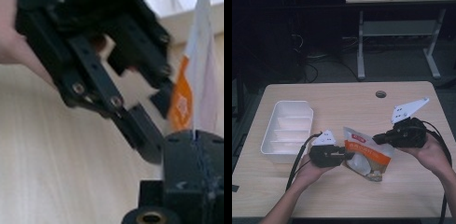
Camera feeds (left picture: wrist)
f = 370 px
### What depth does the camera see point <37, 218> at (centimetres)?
About 29.6 cm.

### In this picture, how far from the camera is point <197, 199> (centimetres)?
7.4 cm from the camera.

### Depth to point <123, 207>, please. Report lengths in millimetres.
The depth is 288 mm.

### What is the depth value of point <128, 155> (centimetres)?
Its depth is about 31.6 cm.

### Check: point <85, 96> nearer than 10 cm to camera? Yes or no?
no

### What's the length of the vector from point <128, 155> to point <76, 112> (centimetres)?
My estimate is 7.1 cm.

